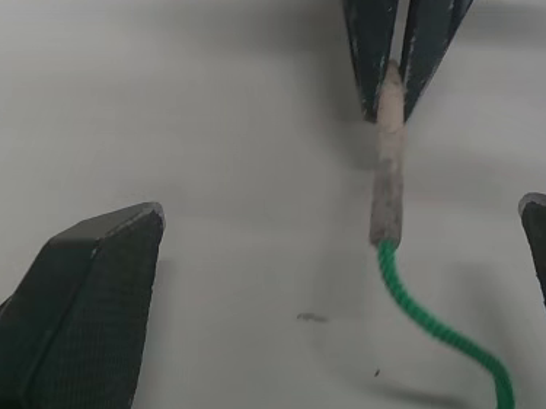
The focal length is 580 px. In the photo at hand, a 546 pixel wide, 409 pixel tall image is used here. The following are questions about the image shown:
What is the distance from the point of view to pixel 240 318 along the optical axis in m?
0.109

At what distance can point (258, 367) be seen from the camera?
0.104 m

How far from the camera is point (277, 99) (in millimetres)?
140

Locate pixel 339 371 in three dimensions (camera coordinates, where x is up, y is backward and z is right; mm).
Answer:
(-30, -105, 12)

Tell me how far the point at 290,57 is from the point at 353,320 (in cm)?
7.2

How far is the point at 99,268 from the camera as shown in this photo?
0.237 feet

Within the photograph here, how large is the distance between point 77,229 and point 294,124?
66mm

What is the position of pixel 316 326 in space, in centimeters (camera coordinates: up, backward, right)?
(-2.3, -10.9, 0.8)

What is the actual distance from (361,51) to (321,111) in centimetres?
2.6

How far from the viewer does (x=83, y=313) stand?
2.68 inches

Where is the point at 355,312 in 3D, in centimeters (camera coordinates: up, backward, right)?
(-2.0, -11.0, 1.6)

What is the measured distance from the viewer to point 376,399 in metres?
0.102

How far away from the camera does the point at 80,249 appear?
72mm

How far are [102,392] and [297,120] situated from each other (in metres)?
0.081

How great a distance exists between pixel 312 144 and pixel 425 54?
3.3 cm

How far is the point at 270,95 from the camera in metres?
0.141

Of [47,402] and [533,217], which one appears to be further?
[533,217]

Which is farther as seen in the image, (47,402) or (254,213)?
(254,213)

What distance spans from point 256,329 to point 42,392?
0.052 metres

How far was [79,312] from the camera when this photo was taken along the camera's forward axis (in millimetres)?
67
